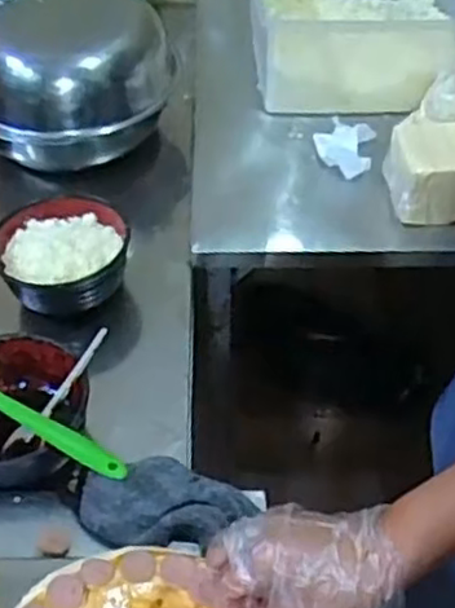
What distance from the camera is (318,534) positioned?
0.513 meters

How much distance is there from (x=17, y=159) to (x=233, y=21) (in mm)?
472

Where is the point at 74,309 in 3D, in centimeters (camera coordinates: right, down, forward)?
(-15.9, 0.7, 84.9)

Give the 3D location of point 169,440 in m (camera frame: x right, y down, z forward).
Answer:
(-0.056, 0.133, 0.791)

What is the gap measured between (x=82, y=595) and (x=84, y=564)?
0.022 meters

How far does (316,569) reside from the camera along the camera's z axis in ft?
1.616

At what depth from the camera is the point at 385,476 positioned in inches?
59.69

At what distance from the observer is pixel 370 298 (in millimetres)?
1261

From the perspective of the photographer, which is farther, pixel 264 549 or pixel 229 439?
pixel 229 439

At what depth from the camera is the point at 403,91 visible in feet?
3.555

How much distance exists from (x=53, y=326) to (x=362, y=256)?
0.342 meters

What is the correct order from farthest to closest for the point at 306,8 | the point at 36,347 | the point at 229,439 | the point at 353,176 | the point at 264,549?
the point at 229,439, the point at 306,8, the point at 353,176, the point at 36,347, the point at 264,549

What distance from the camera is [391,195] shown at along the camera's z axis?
38.08 inches

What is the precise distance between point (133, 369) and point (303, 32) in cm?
45.7

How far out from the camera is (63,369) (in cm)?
74.8

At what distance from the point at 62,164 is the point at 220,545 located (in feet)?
1.999

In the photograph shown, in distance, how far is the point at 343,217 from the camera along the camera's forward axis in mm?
954

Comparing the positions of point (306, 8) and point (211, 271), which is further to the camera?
point (306, 8)

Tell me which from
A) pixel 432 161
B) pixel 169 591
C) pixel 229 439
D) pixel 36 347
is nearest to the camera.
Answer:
pixel 169 591

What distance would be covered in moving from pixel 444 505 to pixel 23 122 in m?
0.691

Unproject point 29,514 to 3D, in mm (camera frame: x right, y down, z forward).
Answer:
(-166, 176, 676)

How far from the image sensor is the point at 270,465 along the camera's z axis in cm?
153.0

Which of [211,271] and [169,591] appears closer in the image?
[169,591]
